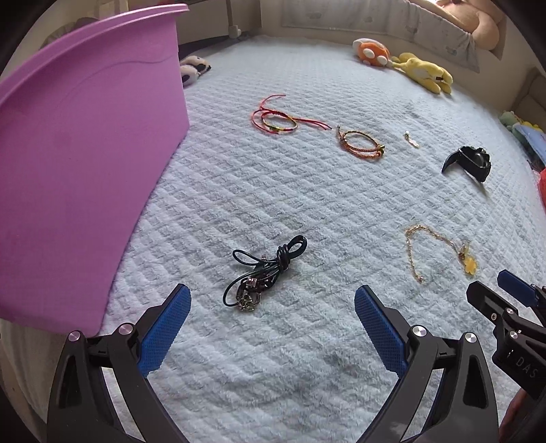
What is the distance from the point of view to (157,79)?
14.5 cm

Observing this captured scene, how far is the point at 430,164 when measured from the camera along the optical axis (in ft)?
0.723

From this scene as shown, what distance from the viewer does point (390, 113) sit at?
11.51 inches

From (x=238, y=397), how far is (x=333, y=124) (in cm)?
32.5

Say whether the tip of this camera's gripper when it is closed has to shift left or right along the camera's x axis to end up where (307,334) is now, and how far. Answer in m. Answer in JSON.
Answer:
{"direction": "right", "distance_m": 0.024}

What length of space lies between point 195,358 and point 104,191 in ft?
0.474

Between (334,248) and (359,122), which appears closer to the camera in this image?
(334,248)

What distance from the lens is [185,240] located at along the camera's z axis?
0.562 feet

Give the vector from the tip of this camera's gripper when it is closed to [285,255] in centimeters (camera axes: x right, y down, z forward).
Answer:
(1.0, -1.5, 2.5)

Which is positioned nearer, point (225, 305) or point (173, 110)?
point (225, 305)

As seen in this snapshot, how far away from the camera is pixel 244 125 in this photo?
0.259 m

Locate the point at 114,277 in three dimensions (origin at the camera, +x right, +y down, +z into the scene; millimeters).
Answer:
(-148, 46, 151)

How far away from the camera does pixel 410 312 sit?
0.434 ft

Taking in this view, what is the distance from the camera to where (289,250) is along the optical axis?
0.165m

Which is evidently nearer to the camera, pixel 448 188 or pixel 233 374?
pixel 233 374

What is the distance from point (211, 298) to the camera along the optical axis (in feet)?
0.480

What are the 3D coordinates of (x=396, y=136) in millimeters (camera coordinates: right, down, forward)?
(183, -136, 250)

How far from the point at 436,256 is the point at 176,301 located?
21.6cm

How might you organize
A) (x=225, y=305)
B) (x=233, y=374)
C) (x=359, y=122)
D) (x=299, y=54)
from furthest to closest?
1. (x=299, y=54)
2. (x=359, y=122)
3. (x=225, y=305)
4. (x=233, y=374)

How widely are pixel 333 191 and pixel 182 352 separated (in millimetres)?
194

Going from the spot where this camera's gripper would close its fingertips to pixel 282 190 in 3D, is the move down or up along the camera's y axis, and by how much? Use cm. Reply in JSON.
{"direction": "up", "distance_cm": 7.1}

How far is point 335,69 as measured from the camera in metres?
0.415

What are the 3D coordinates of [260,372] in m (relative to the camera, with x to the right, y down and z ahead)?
(-0.009, 0.097, 0.117)

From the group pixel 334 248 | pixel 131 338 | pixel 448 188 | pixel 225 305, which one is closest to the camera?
pixel 131 338

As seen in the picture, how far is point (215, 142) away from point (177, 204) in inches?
4.04

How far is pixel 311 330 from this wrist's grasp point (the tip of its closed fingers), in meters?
0.046
